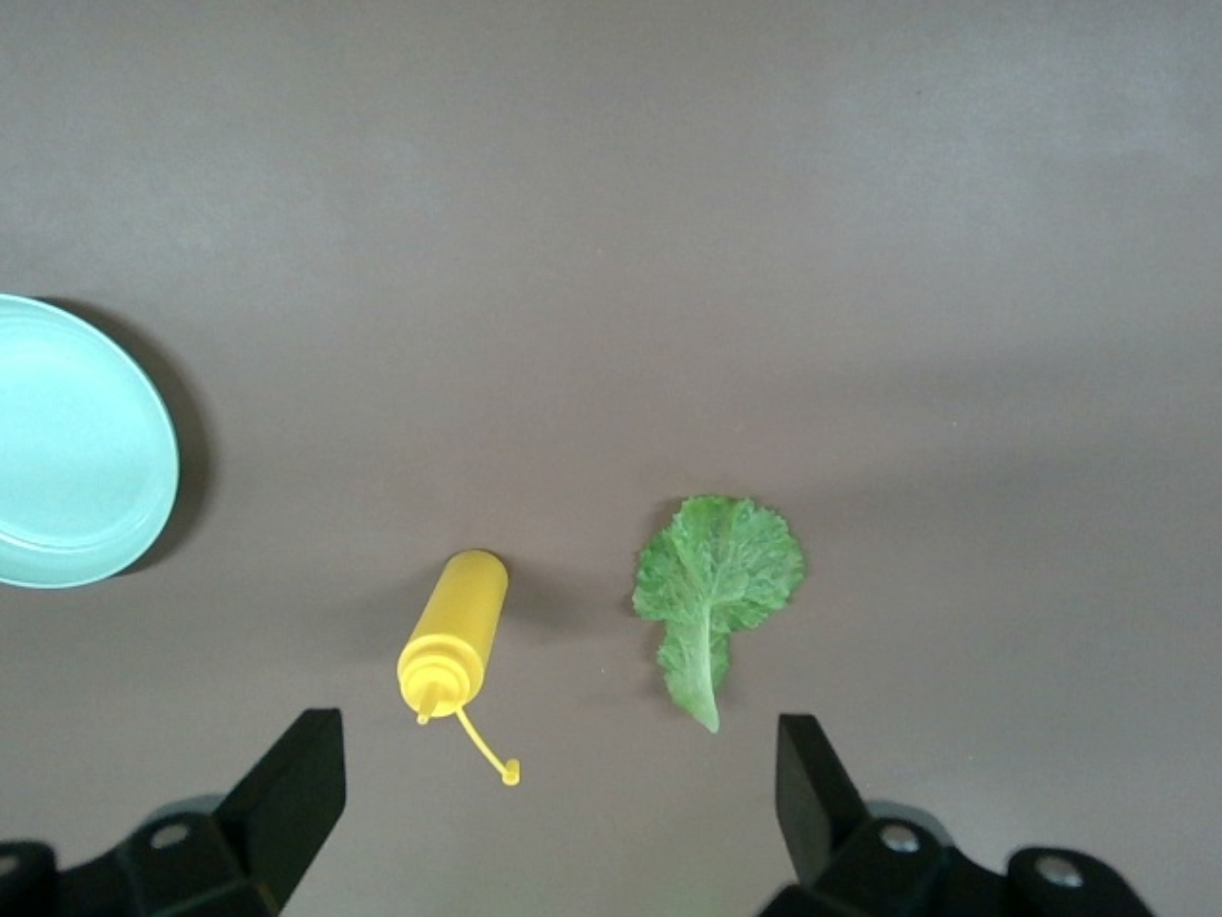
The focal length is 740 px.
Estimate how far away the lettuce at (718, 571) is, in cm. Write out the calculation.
Real size: about 14.2 cm
Edge pixels: (662, 672), (756, 505)
Apparent size = sqrt((756 - 662)^2 + (672 - 505)^2) = 192 px
Distance = focal length * real size / apparent size = 740 * 14.2 / 192 = 54.7 cm
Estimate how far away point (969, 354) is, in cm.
50.9
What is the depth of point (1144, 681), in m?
0.58
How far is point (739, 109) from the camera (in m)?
0.46
